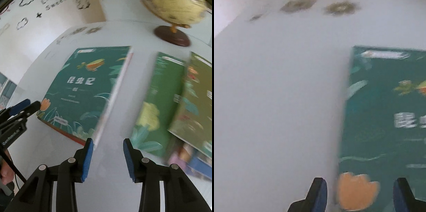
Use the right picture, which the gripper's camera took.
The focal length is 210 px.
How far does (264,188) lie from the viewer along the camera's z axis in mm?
182

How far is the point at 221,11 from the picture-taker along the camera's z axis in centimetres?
134.0

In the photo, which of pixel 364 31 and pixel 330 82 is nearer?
pixel 330 82

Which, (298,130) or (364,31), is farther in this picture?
(364,31)

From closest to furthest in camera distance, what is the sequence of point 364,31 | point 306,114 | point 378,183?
point 378,183, point 306,114, point 364,31

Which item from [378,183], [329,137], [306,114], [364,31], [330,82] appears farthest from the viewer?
[364,31]

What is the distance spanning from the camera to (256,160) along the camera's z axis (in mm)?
204

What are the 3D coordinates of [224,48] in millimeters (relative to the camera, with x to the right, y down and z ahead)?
(-196, -118, 389)

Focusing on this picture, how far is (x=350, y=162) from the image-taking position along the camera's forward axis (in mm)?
167

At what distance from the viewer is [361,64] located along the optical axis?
0.246 m

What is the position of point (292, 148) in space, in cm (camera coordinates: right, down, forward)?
(-2.8, 4.1, 20.6)

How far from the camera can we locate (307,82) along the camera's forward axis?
26.6 cm

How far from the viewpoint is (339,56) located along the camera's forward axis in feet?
0.956

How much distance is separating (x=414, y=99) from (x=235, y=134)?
0.659 feet

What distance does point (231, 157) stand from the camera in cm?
21.2

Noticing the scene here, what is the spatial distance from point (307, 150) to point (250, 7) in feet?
1.657

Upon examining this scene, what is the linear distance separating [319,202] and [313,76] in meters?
0.197

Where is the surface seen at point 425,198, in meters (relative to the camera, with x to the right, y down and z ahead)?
(0.078, 0.070, 0.135)

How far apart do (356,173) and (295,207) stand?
8.4 centimetres

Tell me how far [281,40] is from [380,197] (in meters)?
0.301

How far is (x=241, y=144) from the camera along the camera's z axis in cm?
22.1

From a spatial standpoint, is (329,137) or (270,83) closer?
(329,137)

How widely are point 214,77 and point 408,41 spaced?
1.042ft
